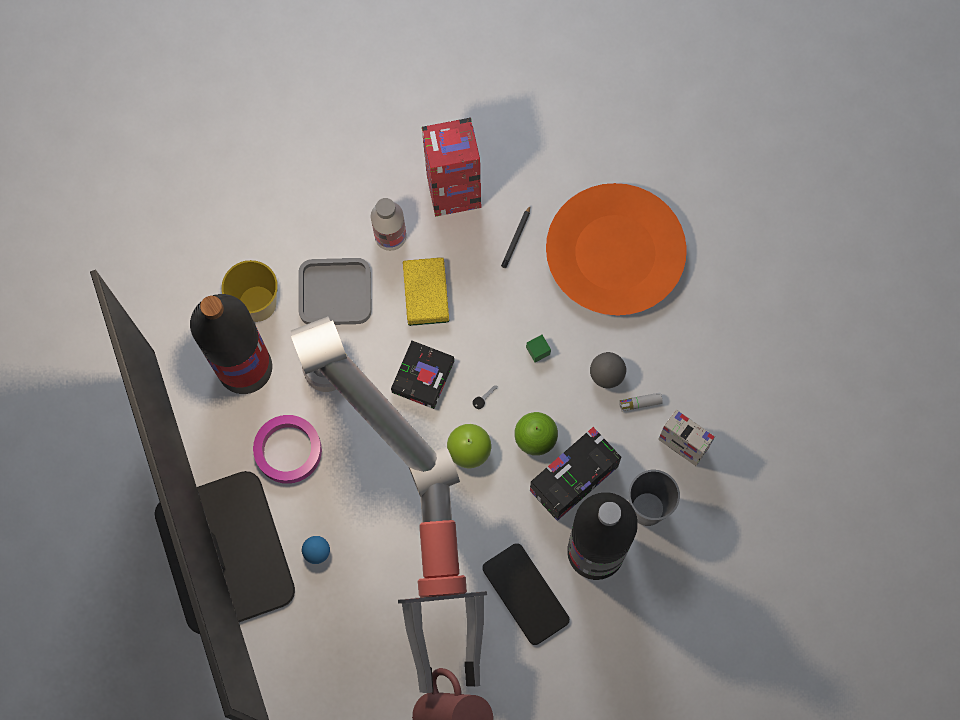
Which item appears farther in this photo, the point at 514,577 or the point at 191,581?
the point at 514,577

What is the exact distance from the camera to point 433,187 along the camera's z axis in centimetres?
247.3

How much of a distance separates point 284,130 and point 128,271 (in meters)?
0.35

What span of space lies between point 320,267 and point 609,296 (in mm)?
466

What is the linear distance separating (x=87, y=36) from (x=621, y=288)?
99.8 centimetres

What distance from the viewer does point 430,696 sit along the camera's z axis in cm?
224.4

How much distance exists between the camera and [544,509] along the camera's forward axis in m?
2.46

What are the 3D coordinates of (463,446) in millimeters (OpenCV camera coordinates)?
(-25, 131, 2420)

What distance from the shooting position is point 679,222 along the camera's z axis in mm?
2561

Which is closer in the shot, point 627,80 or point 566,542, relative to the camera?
point 566,542

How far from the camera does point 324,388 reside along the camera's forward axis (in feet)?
8.16

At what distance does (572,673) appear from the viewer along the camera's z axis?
93.87 inches

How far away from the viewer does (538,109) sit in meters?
2.64

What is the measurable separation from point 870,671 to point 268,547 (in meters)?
0.93

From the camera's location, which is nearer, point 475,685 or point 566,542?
point 475,685

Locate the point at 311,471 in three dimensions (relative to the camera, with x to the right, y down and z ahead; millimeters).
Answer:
(-260, 172, 2464)

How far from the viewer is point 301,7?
2.70m
